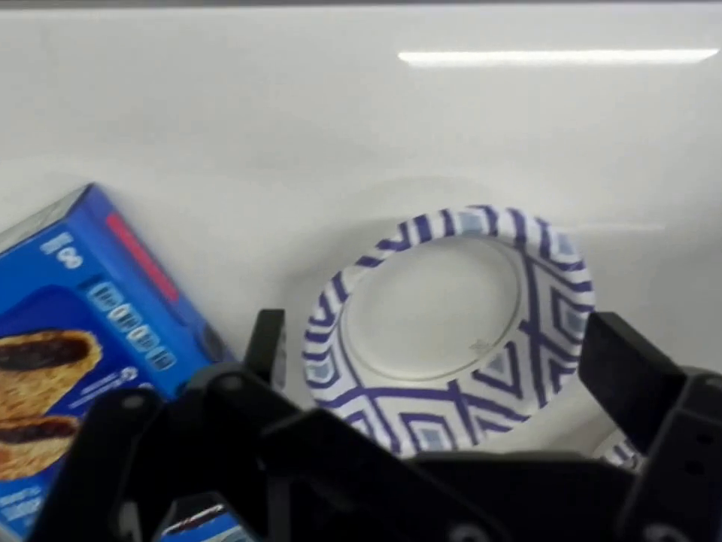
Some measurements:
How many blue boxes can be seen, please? One
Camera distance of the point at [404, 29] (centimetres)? The camera is 23.7 cm from the point at [404, 29].
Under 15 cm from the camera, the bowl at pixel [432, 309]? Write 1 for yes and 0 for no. 0
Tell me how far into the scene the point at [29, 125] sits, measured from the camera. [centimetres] Estimated at 22.7 cm.
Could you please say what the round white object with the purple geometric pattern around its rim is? A paper plate or bowl
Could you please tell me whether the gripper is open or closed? Open
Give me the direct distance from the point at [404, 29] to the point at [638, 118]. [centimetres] I'd say 12.6 cm.
